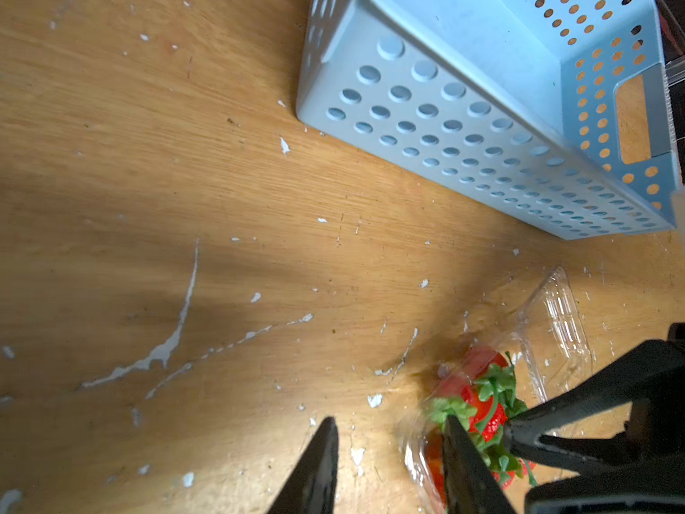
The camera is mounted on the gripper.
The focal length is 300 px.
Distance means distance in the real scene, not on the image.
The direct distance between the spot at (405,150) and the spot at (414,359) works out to 0.11 metres.
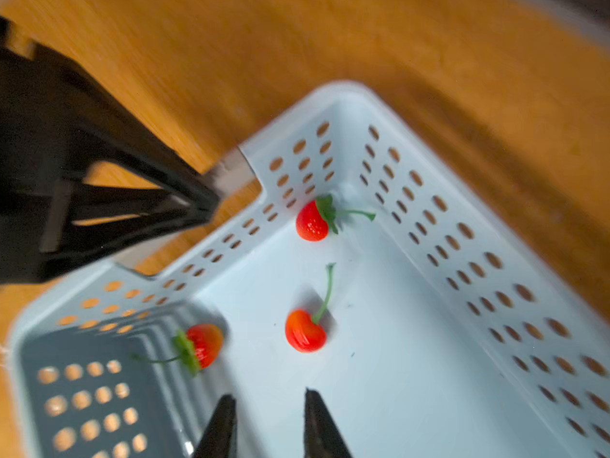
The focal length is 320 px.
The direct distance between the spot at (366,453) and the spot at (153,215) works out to 0.17 metres.
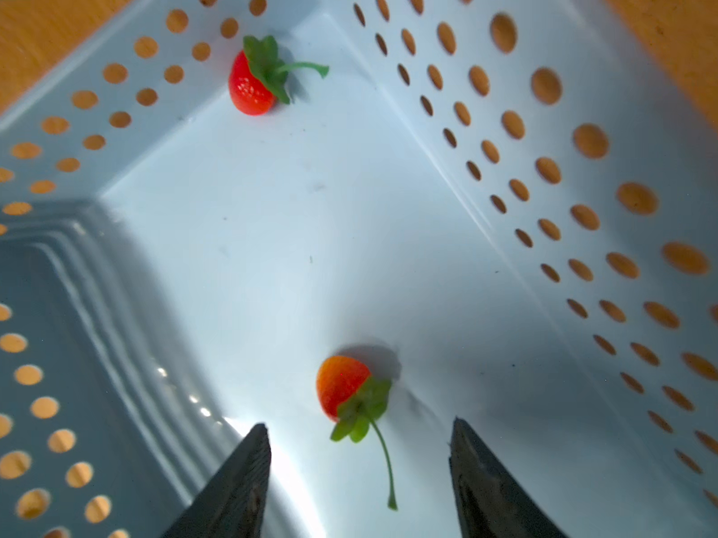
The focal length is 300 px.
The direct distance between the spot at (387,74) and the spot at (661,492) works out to 0.20 metres.
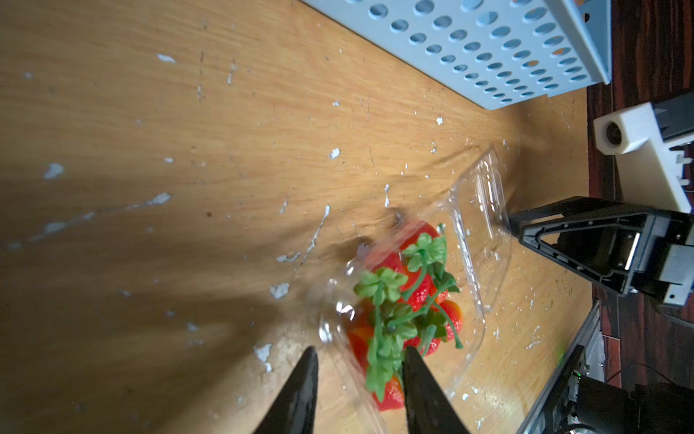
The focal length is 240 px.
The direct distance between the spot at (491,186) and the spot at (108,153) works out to 0.28 metres.
